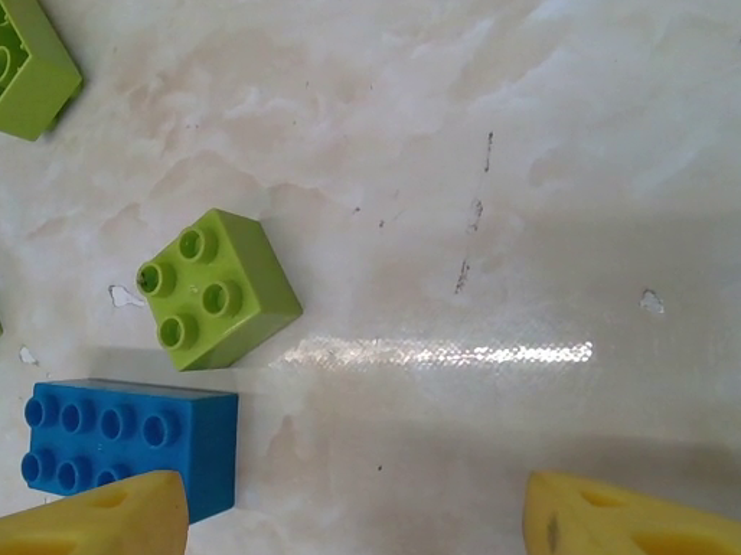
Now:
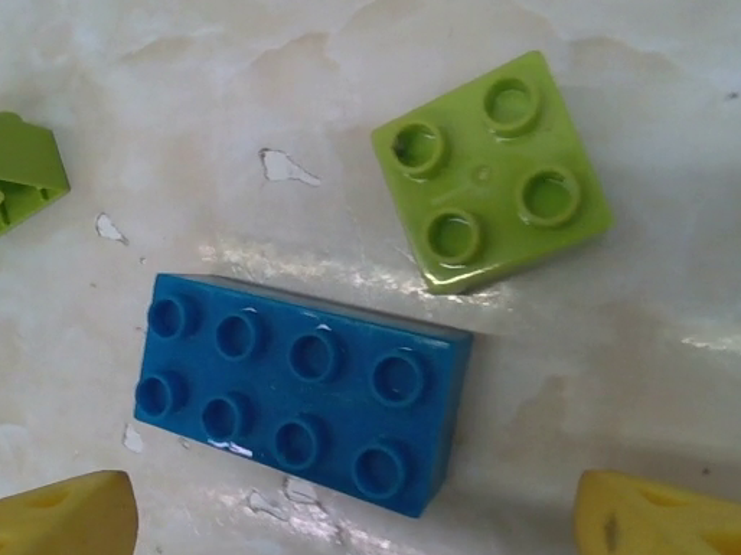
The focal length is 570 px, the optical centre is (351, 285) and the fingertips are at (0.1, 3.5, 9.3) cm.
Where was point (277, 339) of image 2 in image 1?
[97, 415]
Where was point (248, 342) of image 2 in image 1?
[78, 420]
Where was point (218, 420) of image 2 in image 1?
[67, 477]
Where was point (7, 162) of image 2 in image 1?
out of view
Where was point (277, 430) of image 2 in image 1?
[97, 478]
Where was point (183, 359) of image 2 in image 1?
[48, 439]
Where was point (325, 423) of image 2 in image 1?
[124, 468]
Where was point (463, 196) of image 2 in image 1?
[182, 305]
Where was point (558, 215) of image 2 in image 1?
[221, 310]
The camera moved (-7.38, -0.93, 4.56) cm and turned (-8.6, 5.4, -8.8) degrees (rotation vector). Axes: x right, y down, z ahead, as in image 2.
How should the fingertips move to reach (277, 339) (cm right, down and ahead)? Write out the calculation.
In image 1: (97, 415)
Lens distortion: small
Without the rotation = (97, 415) rotated by (8.6, -5.4, 8.8) degrees = (24, 286)
Parallax in x = 24 - 277 = -253 px
Pixels from centre = 24 - 351 = -327 px
Depth = (focal length × move right - pixels from centre × move ahead) / parallax = (570 × (-7.38) - (-327) × 4.56) / (-253) = (-4206.6 - (-1491.12)) / (-253) = -2715.48 / (-253) = 10.7 cm
Right of the camera = (x - centre x) × depth / focal length = (277 - 351) × 10.7 / 570 = -1.4 cm
Down from the camera = (y - centre y) × depth / focal length = (339 - 285) × 10.7 / 570 = 1.0 cm
From the fingertips = (right, down, depth) - fingertips = (-1.4, 1.0, 10.7) - (0.1, 3.5, 9.3) = (-1.5, -2.5, 1.4) cm
Would the fingertips close on that exact spot? no
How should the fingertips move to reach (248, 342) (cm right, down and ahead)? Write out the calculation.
In image 1: (78, 420)
Lens distortion: small
Without the rotation = (78, 420) rotated by (8.6, -5.4, 8.8) degrees = (3, 289)
Parallax in x = 3 - 248 = -245 px
Pixels from centre = 3 - 351 = -348 px
Depth = (focal length × move right - pixels from centre × move ahead) / parallax = (570 × (-7.38) - (-348) × 4.56) / (-245) = (-4206.6 - (-1586.88)) / (-245) = -2619.72 / (-245) = 10.7 cm
Right of the camera = (x - centre x) × depth / focal length = (248 - 351) × 10.7 / 570 = -1.9 cm
Down from the camera = (y - centre y) × depth / focal length = (342 - 285) × 10.7 / 570 = 1.1 cm
From the fingertips = (right, down, depth) - fingertips = (-1.9, 1.1, 10.7) - (0.1, 3.5, 9.3) = (-2.0, -2.4, 1.4) cm
Would the fingertips close on that exact spot? no
